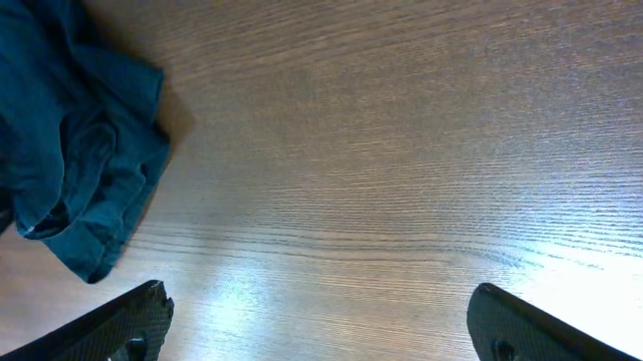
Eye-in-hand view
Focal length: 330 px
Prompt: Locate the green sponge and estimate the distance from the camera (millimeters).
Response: No green sponge in this image.

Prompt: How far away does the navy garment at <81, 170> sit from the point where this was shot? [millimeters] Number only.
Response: 338

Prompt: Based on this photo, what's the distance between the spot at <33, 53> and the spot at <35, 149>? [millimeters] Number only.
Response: 93

